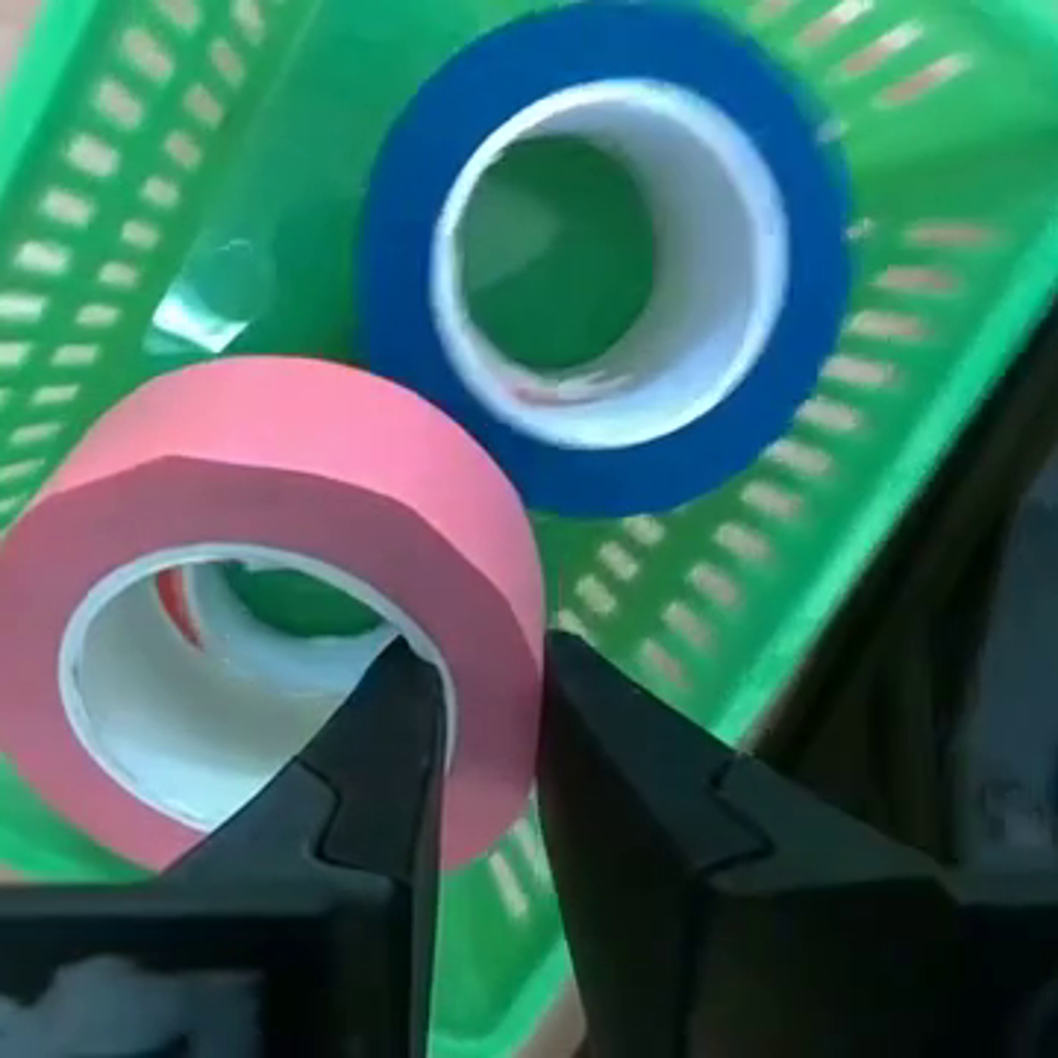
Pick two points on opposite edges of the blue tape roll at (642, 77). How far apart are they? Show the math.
Real size ≈ 5.7 cm
Opposite edges: (427, 86), (795, 406)
Size in the image = √((795 - 427)² + (406 - 86)²) = 488 px
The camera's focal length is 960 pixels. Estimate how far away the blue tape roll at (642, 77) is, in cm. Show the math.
Distance from the camera = focal length · real size / size in the image = 960 · 5.7 / 488 = 11.2 cm
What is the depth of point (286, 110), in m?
0.156
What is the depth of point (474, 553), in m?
0.092
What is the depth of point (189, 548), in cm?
9.2
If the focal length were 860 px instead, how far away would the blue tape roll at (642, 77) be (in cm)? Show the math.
Distance from the camera = focal length · real size / size in the image = 860 · 5.7 / 488 = 10.0 cm
